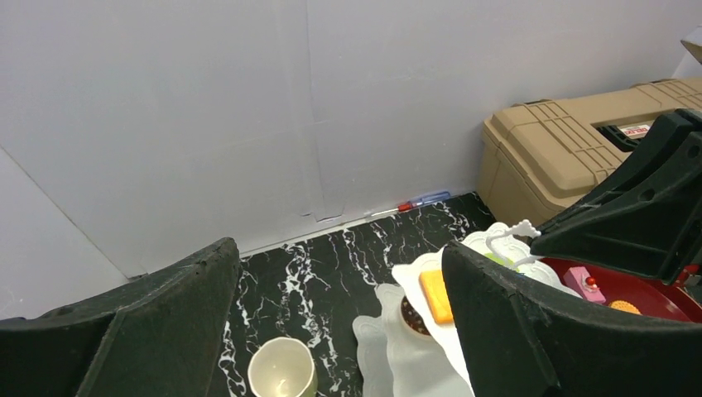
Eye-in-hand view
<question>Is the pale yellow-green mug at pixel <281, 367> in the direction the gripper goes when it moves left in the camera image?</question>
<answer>Yes</answer>
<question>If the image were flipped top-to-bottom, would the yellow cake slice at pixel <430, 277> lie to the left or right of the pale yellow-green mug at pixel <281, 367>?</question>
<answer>Right</answer>
